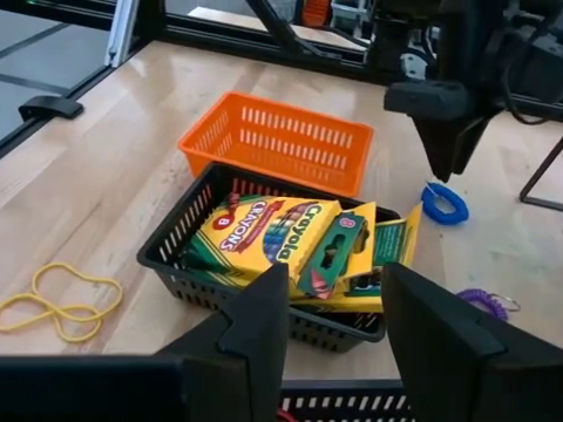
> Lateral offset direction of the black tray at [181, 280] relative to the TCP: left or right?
Left.
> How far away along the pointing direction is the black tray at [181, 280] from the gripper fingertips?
0.112 metres.
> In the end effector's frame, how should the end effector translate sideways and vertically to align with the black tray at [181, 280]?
0.084 metres left, 0.069 metres down.
